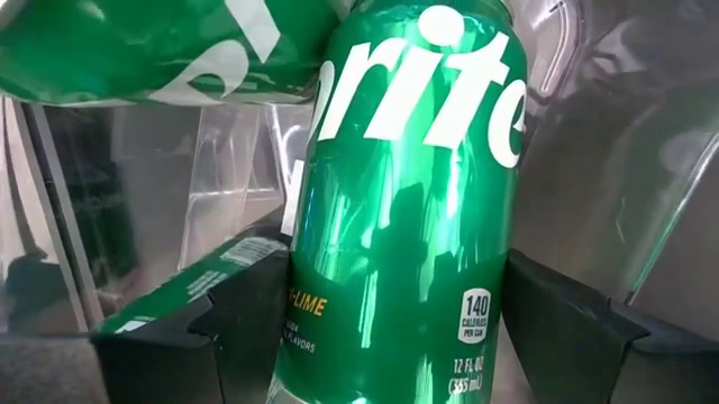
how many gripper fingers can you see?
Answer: two
how much distance between gripper fingers and the green can at column 404, row 213
In mm, please. Reply in plain English.
Answer: Close to 35 mm.
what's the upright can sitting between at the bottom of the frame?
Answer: two dark gripper fingers
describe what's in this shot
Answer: A close-up of a green Sprite can between two dark gripper fingers, with more green Sprite-style cans and clear plastic around it.
